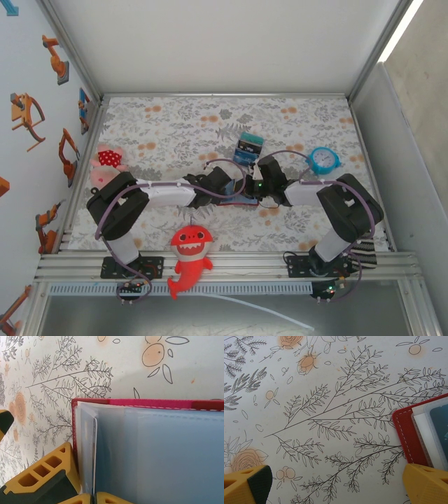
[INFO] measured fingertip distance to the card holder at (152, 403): 6 cm.
